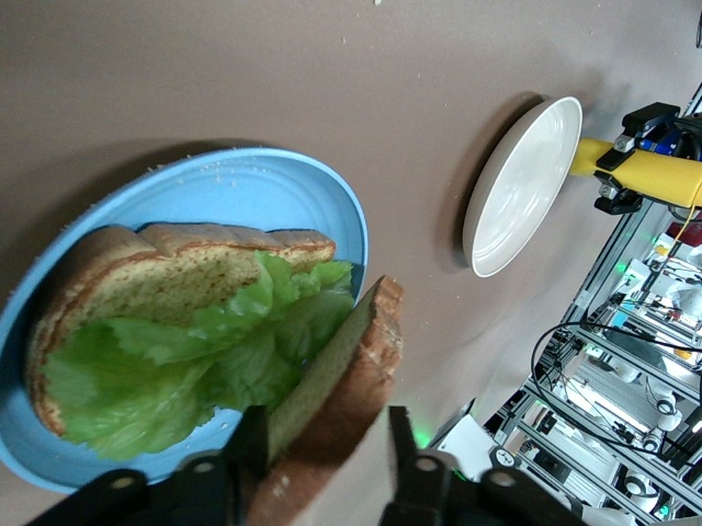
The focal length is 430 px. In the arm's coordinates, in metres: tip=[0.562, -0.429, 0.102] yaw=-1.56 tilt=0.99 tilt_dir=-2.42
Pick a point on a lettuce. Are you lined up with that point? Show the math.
Lettuce: pixel (210, 362)
Going straight down, the gripper lands at: (282, 383)
Gap right in the picture ≈ -0.015 m
Gap up in the picture ≈ -0.005 m (measured in the arm's xy plane; from this camera angle, the point appears above the landing spot)
Picture right, in the arm's axes = (cos(yaw), sin(yaw)) = (cos(-1.56), sin(-1.56)) = (0.011, -1.000)
Picture up, in the arm's axes = (-sin(yaw), cos(yaw)) = (1.000, 0.011)
Move = gap right * picture right + gap up * picture up = -0.015 * (0.011, -1.000) + (-0.005) * (1.000, 0.011) = (-0.005, 0.015) m
Target = tip + move = (0.562, -0.429) + (-0.005, 0.015) = (0.557, -0.414) m
Distance to move = sqrt((-0.005)^2 + 0.015^2) = 0.016 m
Lined up (within 0.02 m)? 0.016 < 0.02, so yes
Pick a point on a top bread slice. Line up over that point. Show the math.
Top bread slice: pixel (335, 378)
Going straight down, the gripper lands at: (282, 383)
Gap right in the picture ≈ 0.002 m
Gap up in the picture ≈ 0.040 m
Picture right, in the arm's axes = (cos(yaw), sin(yaw)) = (cos(-1.56), sin(-1.56)) = (0.011, -1.000)
Picture up, in the arm's axes = (-sin(yaw), cos(yaw)) = (1.000, 0.011)
Move = gap right * picture right + gap up * picture up = 0.002 * (0.011, -1.000) + 0.040 * (1.000, 0.011) = (0.040, -0.002) m
Target = tip + move = (0.562, -0.429) + (0.040, -0.002) = (0.602, -0.431) m
Distance to move = sqrt(0.040^2 + (-0.002)^2) = 0.040 m
Lined up before the move (within 0.02 m)? 0.040 >= 0.02, so no
